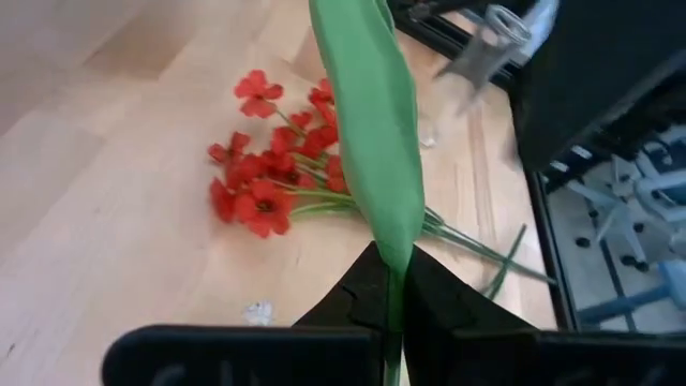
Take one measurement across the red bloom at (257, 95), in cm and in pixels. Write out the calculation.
True size ≈ 3.3 cm
Edges: (240, 82), (275, 109)
Apparent size = sqrt((275 - 240)^2 + (109 - 82)^2) = 44 px
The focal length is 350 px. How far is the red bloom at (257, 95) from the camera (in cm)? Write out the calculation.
Distance from the camera = focal length * true size / apparent size = 350 * 3.3 / 44 = 26.2 cm
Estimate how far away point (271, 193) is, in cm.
22.8
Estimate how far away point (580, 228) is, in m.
2.052
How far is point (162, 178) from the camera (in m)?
0.244
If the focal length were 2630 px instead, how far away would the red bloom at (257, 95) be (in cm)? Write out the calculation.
Distance from the camera = focal length * true size / apparent size = 2630 * 3.3 / 44 = 197.2 cm
